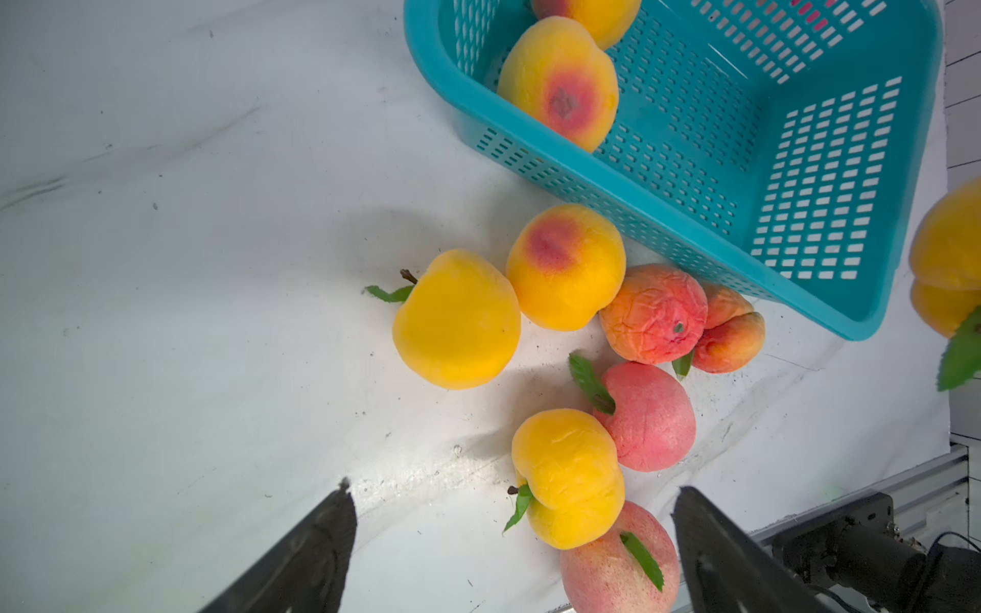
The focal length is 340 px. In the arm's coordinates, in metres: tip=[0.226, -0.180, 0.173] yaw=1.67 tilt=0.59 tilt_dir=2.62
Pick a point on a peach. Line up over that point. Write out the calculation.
Peach: at (557, 79)
Going straight down, the gripper lands at: (421, 384)
Error right in the image ≈ 0.064 m
Error up in the image ≈ 0.169 m
Image right, in the arm's axes = (cos(yaw), sin(yaw)) = (cos(1.67), sin(1.67)) = (-0.099, 0.995)
Image up, in the arm's axes = (-sin(yaw), cos(yaw)) = (-0.995, -0.099)
Move = error right × image right + error up × image up = 0.064 × (-0.099, 0.995) + 0.169 × (-0.995, -0.099) = (-0.174, 0.047) m
Target = tip + move = (0.226, -0.180) + (-0.174, 0.047) = (0.052, -0.133) m
Distance to move = √((-0.174)² + 0.047²) = 0.180 m
Lined up to begin with (within 0.02 m)? 0.180 ≥ 0.02, so no
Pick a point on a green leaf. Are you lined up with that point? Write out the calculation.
Green leaf: at (628, 539)
Going straight down, the gripper lands at: (421, 384)
Error right in the image ≈ 0.128 m
Error up in the image ≈ -0.096 m
Image right, in the arm's axes = (cos(yaw), sin(yaw)) = (cos(1.67), sin(1.67)) = (-0.099, 0.995)
Image up, in the arm's axes = (-sin(yaw), cos(yaw)) = (-0.995, -0.099)
Move = error right × image right + error up × image up = 0.128 × (-0.099, 0.995) + (-0.096) × (-0.995, -0.099) = (0.083, 0.137) m
Target = tip + move = (0.226, -0.180) + (0.083, 0.137) = (0.309, -0.043) m
Distance to move = √(0.083² + 0.137²) = 0.160 m
Lined up (within 0.02 m)? 0.160 ≥ 0.02, so no
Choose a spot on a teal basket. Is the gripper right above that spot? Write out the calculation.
Teal basket: at (754, 164)
Going straight down, the gripper lands at: (421, 384)
Error right in the image ≈ 0.313 m
Error up in the image ≈ 0.179 m
Image right, in the arm's axes = (cos(yaw), sin(yaw)) = (cos(1.67), sin(1.67)) = (-0.099, 0.995)
Image up, in the arm's axes = (-sin(yaw), cos(yaw)) = (-0.995, -0.099)
Move = error right × image right + error up × image up = 0.313 × (-0.099, 0.995) + 0.179 × (-0.995, -0.099) = (-0.209, 0.294) m
Target = tip + move = (0.226, -0.180) + (-0.209, 0.294) = (0.017, 0.114) m
Distance to move = √((-0.209)² + 0.294²) = 0.361 m
Lined up (within 0.02 m)? 0.361 ≥ 0.02, so no
